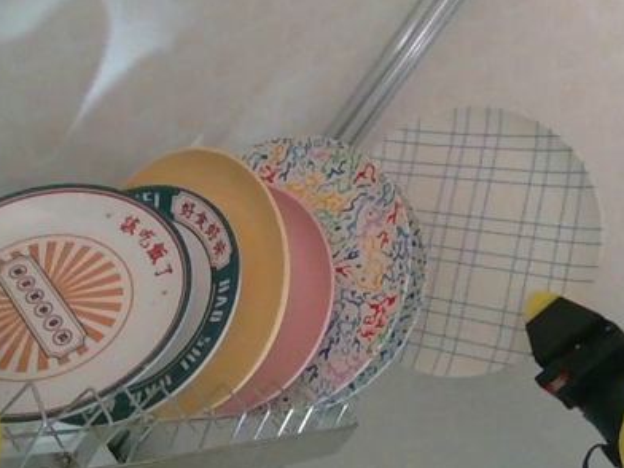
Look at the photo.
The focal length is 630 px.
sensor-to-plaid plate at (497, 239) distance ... 55.1 cm
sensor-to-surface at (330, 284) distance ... 47.8 cm
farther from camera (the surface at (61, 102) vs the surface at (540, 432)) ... the surface at (540, 432)
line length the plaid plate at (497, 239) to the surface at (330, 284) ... 17.0 cm
